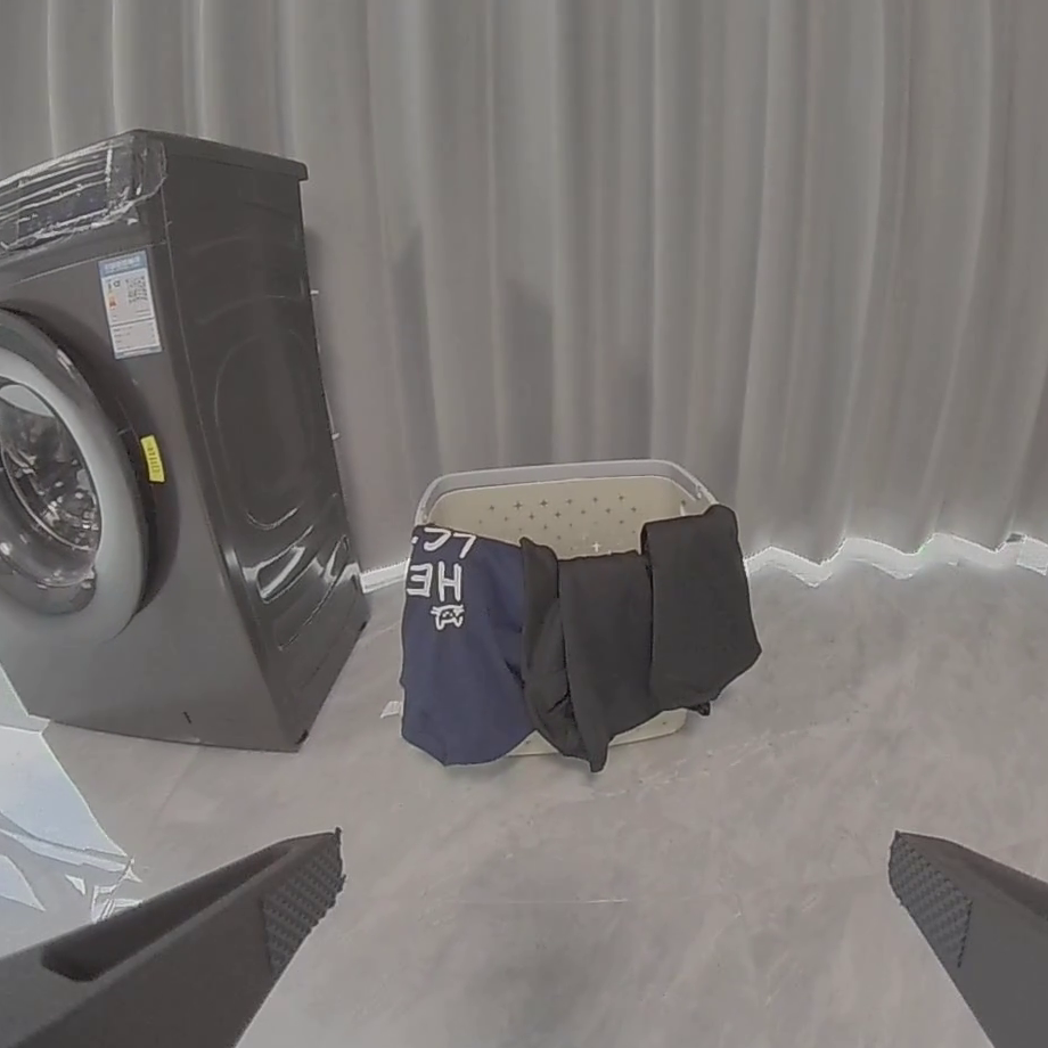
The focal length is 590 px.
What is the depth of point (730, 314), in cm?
108.1
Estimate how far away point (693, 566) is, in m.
0.691
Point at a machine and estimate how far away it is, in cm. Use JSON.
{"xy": [101, 334], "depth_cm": 51.6}
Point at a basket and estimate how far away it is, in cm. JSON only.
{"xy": [580, 509], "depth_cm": 92.4}
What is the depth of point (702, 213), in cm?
99.3
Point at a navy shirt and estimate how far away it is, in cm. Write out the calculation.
Location: (466, 710)
Edges: (403, 645), (522, 645)
Apparent span = 522 - 403 = 119 px
Actual span ≈ 13.9 cm
Depth = focal length · actual span / apparent span = 590 · 13.9 / 119 = 68.9 cm
